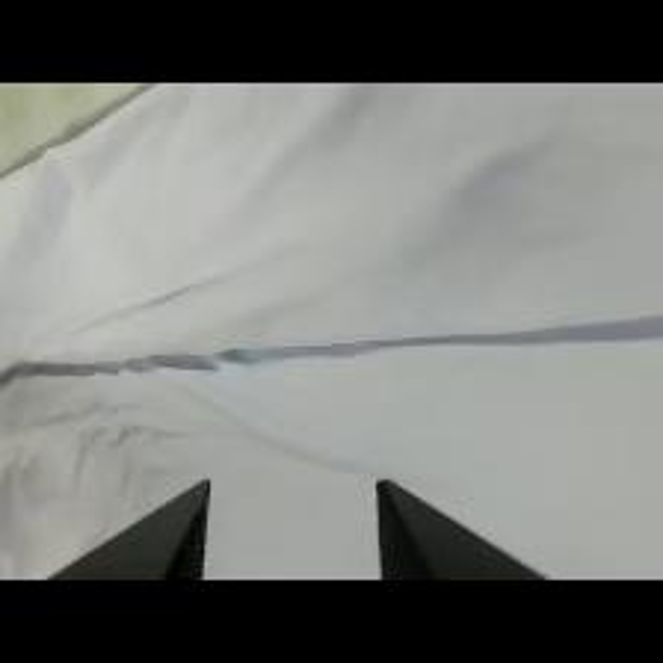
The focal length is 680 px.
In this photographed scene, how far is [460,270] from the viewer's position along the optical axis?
0.894 feet

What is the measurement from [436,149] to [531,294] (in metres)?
0.070

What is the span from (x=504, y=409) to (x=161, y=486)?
0.250 metres

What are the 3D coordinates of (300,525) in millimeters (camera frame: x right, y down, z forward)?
(7, 82, 356)

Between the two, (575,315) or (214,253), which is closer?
(575,315)

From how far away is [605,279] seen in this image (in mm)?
235

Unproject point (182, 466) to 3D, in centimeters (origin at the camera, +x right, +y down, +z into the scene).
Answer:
(-6.7, 6.2, 42.7)

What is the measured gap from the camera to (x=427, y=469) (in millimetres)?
297

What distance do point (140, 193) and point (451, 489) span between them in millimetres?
259

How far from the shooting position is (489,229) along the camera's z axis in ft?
0.859

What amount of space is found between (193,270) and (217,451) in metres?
0.107

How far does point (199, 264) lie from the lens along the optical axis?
39.0 cm

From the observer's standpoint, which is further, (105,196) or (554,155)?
(105,196)

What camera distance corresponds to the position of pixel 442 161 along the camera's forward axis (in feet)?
0.884

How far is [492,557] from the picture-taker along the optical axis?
0.141m

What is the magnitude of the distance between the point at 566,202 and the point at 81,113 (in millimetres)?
314

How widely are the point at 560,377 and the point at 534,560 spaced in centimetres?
7.6

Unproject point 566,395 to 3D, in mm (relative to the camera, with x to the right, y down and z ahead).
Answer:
(103, 10, 251)

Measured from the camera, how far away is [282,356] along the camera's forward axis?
1.163ft

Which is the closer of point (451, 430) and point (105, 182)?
point (451, 430)

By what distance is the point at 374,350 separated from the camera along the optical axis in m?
0.310
